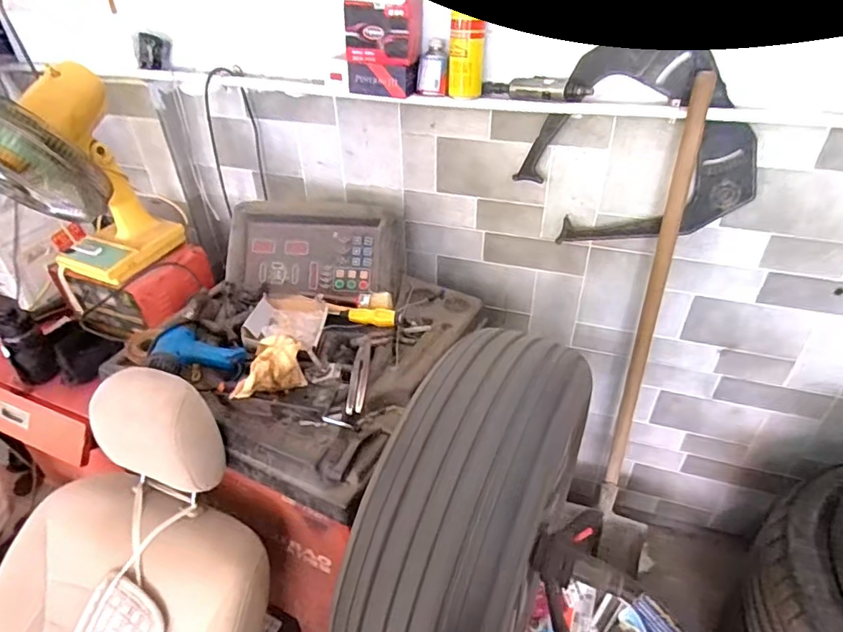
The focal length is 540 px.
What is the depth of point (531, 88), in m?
1.01
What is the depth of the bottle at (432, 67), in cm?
107.9
